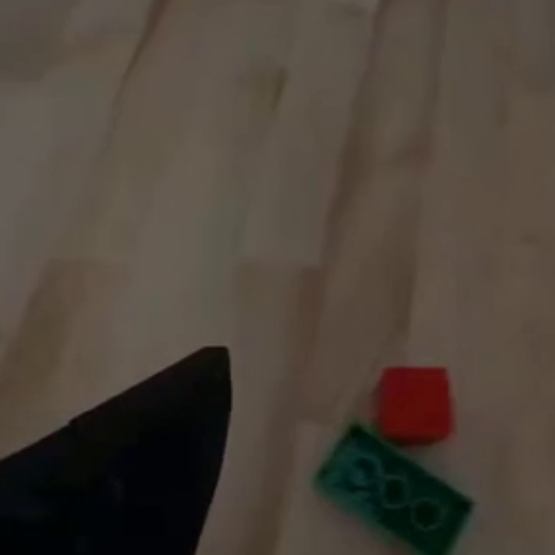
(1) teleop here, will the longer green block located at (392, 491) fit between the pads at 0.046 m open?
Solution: Yes
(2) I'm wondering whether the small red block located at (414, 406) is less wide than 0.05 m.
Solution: Yes
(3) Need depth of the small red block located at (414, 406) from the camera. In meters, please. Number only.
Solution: 0.274
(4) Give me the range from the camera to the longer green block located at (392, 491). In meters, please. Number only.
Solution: 0.269
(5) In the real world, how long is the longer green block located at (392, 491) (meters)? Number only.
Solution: 0.064
